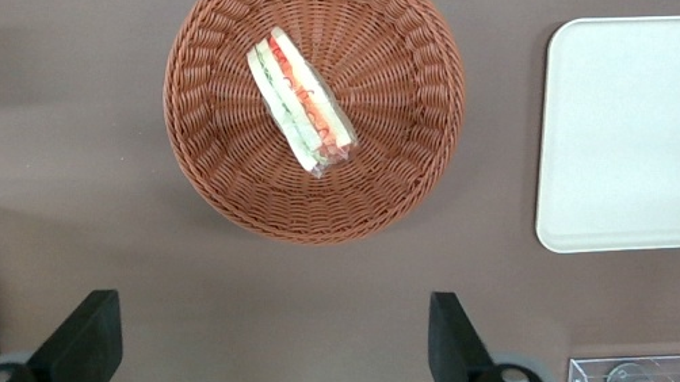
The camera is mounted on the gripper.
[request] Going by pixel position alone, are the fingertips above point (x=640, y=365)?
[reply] yes
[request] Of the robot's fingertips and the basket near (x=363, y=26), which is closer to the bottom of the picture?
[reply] the robot's fingertips
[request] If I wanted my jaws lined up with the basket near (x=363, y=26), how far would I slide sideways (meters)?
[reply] right by 0.061 meters
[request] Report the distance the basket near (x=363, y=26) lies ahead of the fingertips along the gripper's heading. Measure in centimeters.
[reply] about 39.4 centimeters
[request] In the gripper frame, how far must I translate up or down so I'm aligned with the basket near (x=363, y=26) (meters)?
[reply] up by 0.096 meters
